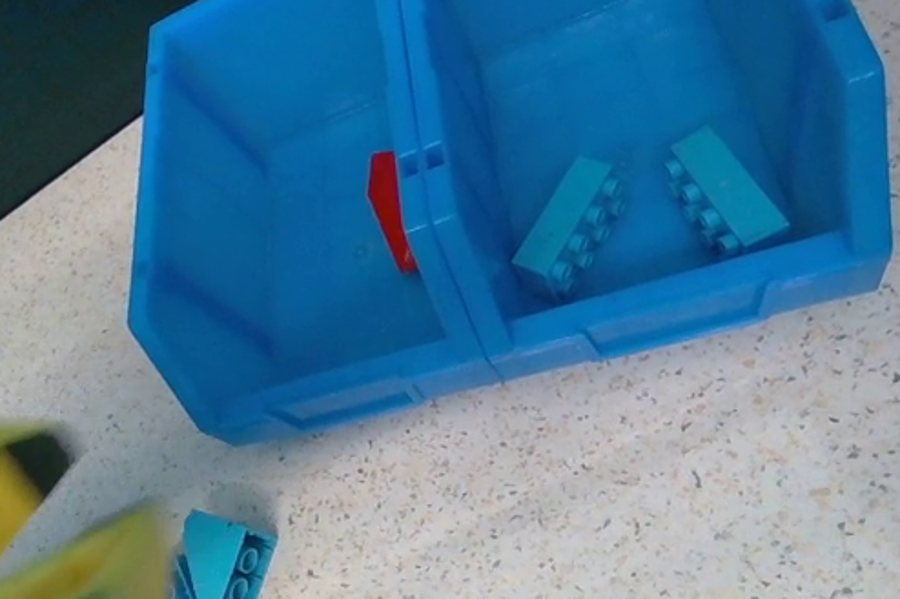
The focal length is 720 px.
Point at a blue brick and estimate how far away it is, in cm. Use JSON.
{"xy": [726, 204], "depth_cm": 30.7}
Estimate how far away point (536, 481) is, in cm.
33.7
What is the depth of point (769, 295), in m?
0.28
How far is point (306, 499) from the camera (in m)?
0.39
